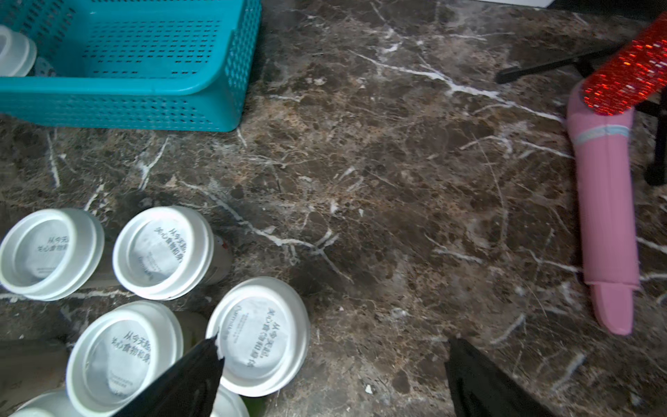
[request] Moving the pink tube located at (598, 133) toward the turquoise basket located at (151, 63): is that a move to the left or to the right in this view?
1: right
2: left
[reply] 2
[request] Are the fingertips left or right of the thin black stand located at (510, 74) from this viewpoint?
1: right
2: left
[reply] 2
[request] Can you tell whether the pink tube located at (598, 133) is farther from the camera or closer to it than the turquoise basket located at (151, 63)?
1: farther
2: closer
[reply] 2
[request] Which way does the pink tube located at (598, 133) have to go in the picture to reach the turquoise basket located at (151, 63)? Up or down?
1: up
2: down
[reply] 1
